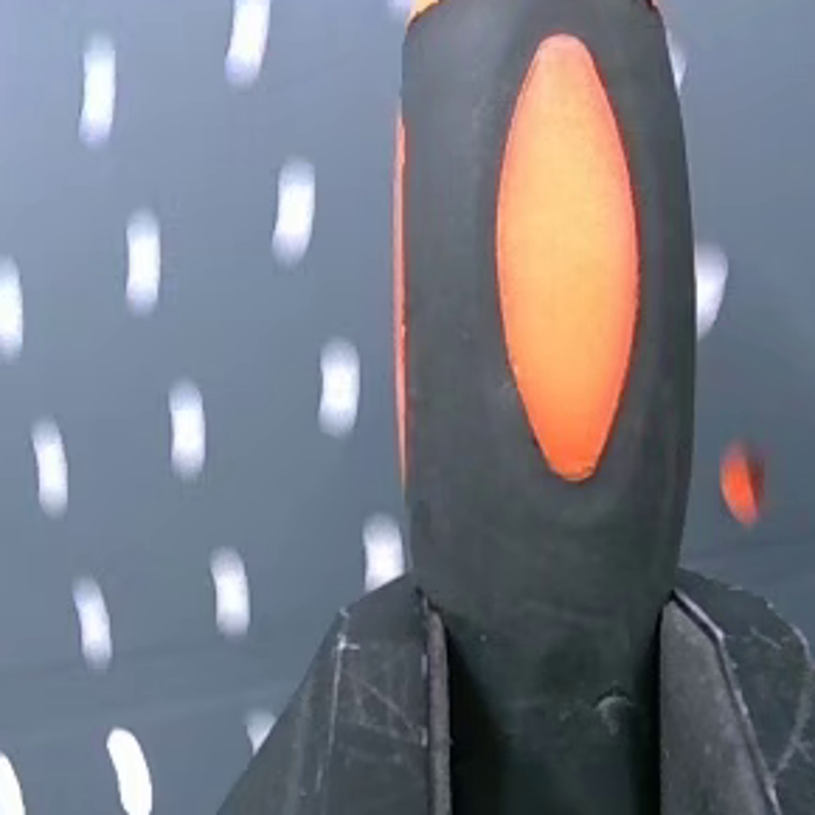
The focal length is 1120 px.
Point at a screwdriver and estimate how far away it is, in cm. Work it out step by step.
Location: (540, 465)
Edge pixels: (406, 500), (687, 500)
Size in pixels = 687 − 406 = 281 px
Physical size ≈ 2.1 cm
Distance from the camera = focal length × physical size ÷ size in pixels = 1120 × 2.1 ÷ 281 = 8.4 cm
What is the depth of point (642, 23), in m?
0.084
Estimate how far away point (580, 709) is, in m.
0.082
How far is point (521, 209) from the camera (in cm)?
8.0
